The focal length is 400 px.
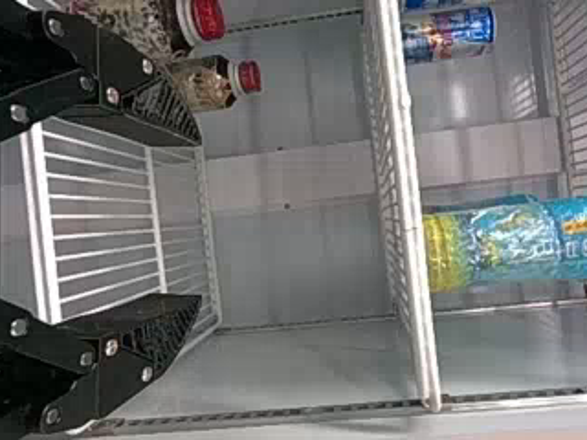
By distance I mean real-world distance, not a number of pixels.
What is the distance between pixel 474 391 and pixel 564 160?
1.345 feet

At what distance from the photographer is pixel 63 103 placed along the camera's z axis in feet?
0.402

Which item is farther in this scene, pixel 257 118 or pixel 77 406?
pixel 257 118

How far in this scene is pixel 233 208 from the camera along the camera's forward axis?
2.117 feet

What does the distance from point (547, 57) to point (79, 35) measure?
2.195 ft

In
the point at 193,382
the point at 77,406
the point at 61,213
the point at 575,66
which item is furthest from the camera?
the point at 61,213

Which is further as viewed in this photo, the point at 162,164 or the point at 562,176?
the point at 162,164

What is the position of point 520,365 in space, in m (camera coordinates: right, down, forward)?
(0.212, 0.137, 0.354)

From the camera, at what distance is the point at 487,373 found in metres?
0.350

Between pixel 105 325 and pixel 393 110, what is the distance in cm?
21.7

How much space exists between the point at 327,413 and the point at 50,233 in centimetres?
25.8

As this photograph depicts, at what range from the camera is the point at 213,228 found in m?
0.665

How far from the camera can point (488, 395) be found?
0.305 m

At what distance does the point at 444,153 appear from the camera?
0.583 meters

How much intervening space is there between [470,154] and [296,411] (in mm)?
444

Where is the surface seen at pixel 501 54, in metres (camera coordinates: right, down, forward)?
(0.326, -0.261, 0.591)

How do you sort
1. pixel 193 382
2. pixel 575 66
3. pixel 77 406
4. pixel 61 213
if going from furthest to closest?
pixel 61 213, pixel 575 66, pixel 193 382, pixel 77 406

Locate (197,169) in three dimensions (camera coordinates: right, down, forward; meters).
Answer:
(-0.151, -0.080, 0.649)

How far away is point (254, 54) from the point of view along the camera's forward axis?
0.648 meters

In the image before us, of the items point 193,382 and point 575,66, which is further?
point 575,66

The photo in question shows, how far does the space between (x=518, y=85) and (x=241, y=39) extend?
44.5 cm

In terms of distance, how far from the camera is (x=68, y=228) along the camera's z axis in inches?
28.02

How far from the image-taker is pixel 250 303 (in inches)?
26.30
